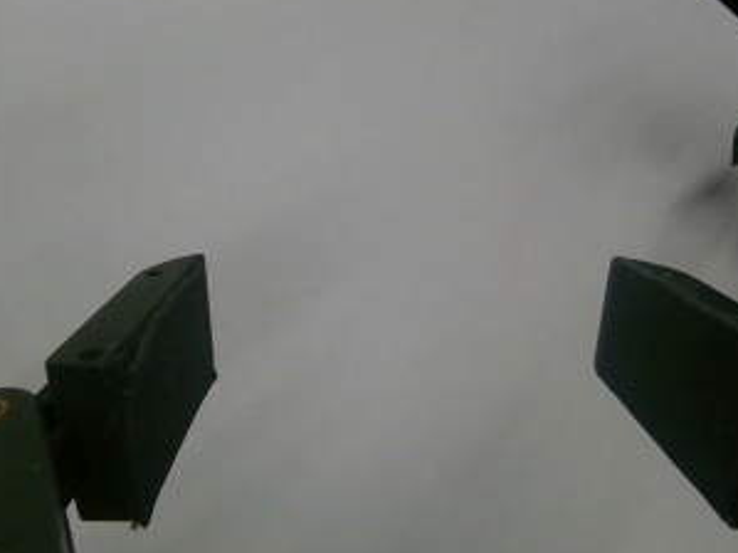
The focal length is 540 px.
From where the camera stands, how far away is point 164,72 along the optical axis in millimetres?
218

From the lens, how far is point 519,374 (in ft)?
0.717

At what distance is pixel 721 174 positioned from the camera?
1.093 ft

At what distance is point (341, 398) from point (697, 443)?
0.122 metres

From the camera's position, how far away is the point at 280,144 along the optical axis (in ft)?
0.736

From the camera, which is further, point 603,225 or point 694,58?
point 694,58

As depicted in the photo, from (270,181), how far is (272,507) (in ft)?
0.398

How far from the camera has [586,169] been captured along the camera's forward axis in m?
0.290

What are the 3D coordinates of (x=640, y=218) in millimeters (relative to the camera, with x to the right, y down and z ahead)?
(144, -31, 288)

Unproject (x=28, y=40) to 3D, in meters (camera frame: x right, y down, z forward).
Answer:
(-0.132, -0.091, 0.202)

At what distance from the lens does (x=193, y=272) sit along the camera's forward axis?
0.094 meters

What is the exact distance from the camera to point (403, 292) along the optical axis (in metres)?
0.215

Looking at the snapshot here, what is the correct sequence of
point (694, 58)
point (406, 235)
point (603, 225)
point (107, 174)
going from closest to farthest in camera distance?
point (107, 174), point (406, 235), point (603, 225), point (694, 58)

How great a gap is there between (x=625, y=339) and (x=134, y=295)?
0.283ft

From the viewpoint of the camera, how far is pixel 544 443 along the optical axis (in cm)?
20.9

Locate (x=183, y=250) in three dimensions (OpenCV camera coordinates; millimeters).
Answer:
(-66, -9, 190)

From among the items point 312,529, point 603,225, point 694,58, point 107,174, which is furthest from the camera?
point 694,58

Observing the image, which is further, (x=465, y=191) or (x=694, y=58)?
(x=694, y=58)

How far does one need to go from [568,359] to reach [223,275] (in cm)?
14.8

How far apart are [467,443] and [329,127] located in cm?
14.4

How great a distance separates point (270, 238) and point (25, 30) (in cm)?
12.6

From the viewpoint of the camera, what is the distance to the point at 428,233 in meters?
0.232

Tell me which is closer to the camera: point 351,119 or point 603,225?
point 351,119
